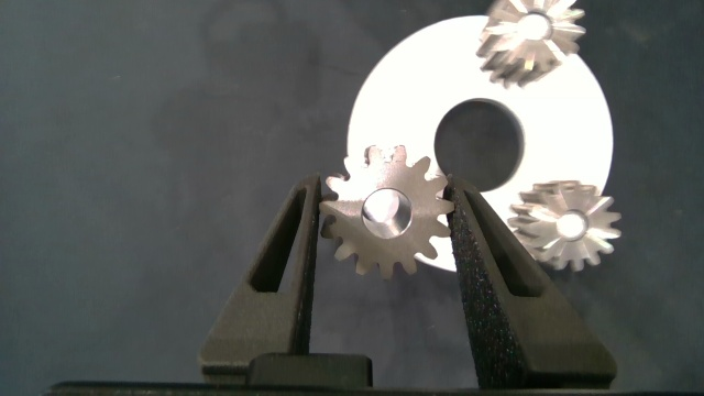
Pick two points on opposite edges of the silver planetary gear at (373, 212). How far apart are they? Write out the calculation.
Real size ≈ 3.8 cm
Edges: (322, 212), (448, 212)
Size in the image = 448 - 322 = 126 px
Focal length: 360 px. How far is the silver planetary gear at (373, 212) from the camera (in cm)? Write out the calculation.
Distance = focal length * real size / size in the image = 360 * 3.8 / 126 = 10.9 cm
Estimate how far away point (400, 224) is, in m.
0.112
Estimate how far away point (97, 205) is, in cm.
21.0
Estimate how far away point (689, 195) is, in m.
0.194
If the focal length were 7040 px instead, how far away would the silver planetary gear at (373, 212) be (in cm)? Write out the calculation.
Distance = focal length * real size / size in the image = 7040 * 3.8 / 126 = 212.3 cm
